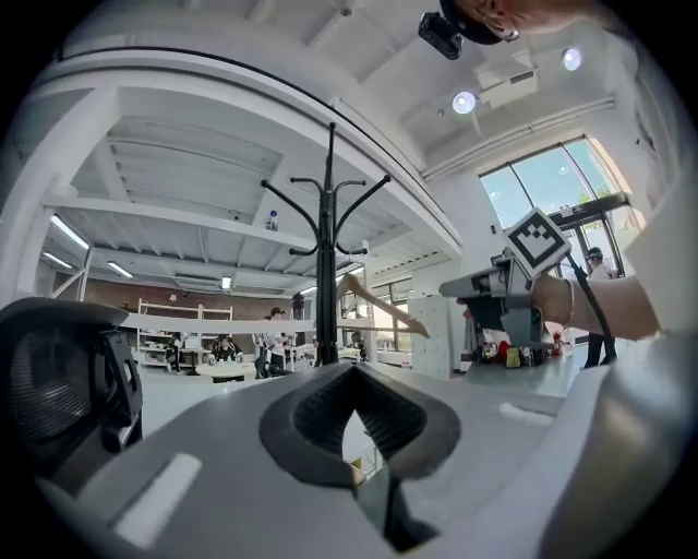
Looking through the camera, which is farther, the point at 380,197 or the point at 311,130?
the point at 380,197

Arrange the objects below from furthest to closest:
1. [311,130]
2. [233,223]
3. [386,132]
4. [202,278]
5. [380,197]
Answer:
[202,278], [386,132], [380,197], [311,130], [233,223]

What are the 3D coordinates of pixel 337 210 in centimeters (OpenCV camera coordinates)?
(-17.8, -92.8, 212.4)

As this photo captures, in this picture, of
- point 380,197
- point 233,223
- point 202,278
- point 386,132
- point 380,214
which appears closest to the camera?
point 233,223

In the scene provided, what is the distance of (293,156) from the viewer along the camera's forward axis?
3.411ft

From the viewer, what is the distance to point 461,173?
3.355 metres

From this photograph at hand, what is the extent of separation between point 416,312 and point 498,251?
2.295m

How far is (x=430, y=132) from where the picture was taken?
323.0 cm

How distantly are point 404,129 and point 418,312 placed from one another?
461.5cm

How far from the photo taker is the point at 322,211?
0.468m

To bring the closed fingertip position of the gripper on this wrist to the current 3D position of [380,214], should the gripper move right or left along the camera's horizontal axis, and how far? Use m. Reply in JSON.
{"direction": "right", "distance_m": 0.419}

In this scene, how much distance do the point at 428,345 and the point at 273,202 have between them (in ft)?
12.902

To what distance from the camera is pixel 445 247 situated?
9.236 ft

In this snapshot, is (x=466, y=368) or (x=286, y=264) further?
(x=466, y=368)

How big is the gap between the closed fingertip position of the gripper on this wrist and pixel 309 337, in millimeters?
5571

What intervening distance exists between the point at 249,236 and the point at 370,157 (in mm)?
1380

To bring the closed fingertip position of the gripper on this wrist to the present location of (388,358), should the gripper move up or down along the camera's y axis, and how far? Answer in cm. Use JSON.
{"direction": "down", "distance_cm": 223.4}

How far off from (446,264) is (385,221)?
2132 mm

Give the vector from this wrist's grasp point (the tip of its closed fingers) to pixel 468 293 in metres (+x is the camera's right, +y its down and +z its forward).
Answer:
(0.161, -0.033, 0.097)

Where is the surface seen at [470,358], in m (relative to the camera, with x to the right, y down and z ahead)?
(2.490, 1.664, 2.783)

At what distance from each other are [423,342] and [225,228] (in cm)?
396.0

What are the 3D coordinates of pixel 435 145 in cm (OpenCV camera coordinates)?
(239.5, -375.7, 359.0)

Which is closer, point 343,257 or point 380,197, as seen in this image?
point 343,257

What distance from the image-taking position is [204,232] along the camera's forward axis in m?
0.612

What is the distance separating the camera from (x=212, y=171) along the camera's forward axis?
1191mm

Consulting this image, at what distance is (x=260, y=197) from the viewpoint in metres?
1.684

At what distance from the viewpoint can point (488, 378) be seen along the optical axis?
75.12 inches
